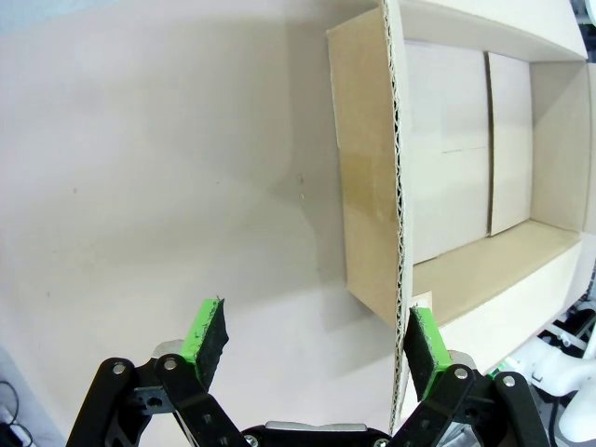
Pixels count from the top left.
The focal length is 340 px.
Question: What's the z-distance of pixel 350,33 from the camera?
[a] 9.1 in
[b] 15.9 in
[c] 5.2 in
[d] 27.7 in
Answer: a

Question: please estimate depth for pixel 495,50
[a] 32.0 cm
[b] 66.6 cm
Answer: a

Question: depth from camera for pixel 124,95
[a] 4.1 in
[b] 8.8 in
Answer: b

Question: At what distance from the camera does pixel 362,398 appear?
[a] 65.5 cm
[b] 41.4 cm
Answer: b

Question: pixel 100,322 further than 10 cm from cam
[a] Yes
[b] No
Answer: a

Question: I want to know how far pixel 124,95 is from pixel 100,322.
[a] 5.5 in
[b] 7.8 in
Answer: b

